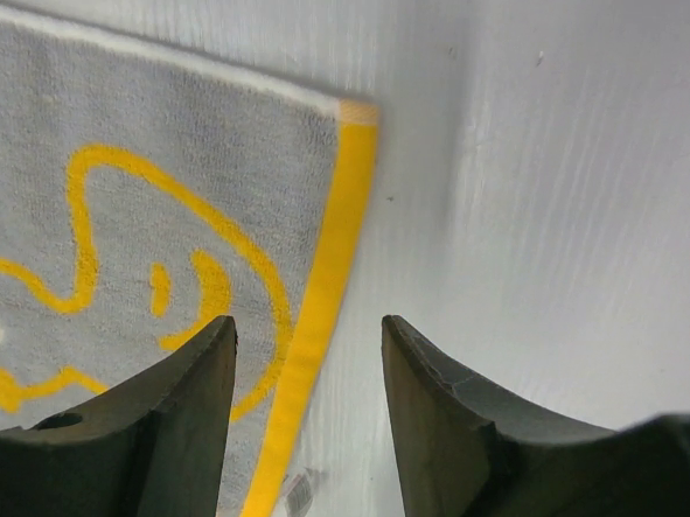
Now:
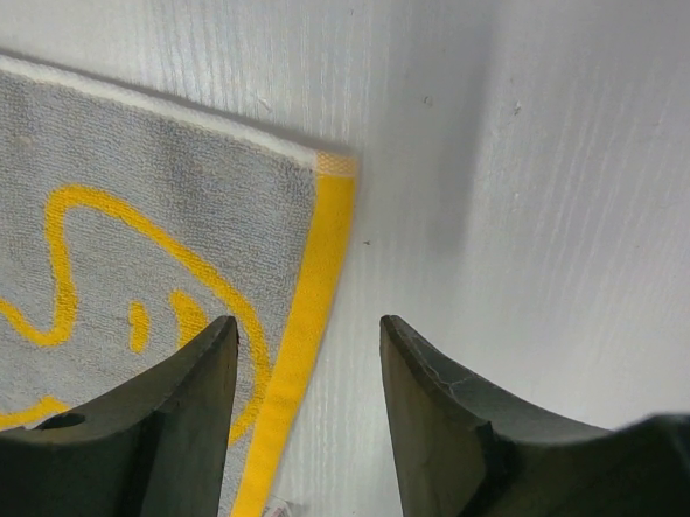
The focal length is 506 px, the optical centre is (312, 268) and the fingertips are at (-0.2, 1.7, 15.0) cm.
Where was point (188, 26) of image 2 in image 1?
out of view
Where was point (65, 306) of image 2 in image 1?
[86, 270]
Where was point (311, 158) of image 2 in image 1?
[333, 106]
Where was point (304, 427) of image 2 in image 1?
[324, 390]
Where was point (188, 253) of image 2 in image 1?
[211, 210]
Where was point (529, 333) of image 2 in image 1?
[548, 289]
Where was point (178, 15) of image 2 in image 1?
out of view
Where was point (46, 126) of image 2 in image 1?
[68, 84]
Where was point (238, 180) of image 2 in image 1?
[261, 133]
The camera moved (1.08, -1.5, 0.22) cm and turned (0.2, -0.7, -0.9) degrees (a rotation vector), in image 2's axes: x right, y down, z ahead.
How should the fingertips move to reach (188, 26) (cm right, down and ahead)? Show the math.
In image 1: out of view, so can't triangulate
Depth ≈ 15.0 cm
Right of the camera = (x - centre x) · depth / focal length = (188 - 312) · 15.0 / 506 = -3.7 cm
Down from the camera = (y - centre y) · depth / focal length = (26 - 268) · 15.0 / 506 = -7.2 cm
Offset = (right, down, depth) - fingertips = (-3.7, -7.2, 15.0) - (-0.2, 1.7, 15.0) = (-3.5, -8.9, 0.0) cm
Would closing now pinch that exact spot? no
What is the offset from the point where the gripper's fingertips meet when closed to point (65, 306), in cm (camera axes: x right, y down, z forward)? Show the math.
In image 1: (86, 270)
Lens distortion: small
With the camera's turn undone = (86, 270) rotated by (-0.2, 0.7, 0.9) degrees = (93, 268)
Parallax in y = 268 - 306 = -38 px
Pixels from centre = 268 - 268 = 0 px
Depth = (focal length · move down - pixels from centre · move ahead) / parallax = (506 · (-1.5) - 0 · 0.22) / (-38) = (-759 - 0) / (-38) = -759 / (-38) = 20.0 cm
Right of the camera = (x - centre x) · depth / focal length = (65 - 312) · 20.0 / 506 = -9.8 cm
Down from the camera = (y - centre y) · depth / focal length = (306 - 268) · 20.0 / 506 = 1.5 cm
Offset = (right, down, depth) - fingertips = (-9.8, 1.5, 20.0) - (-0.2, 1.7, 15.0) = (-9.6, -0.2, 5.0) cm
Would closing now pinch that exact spot? no
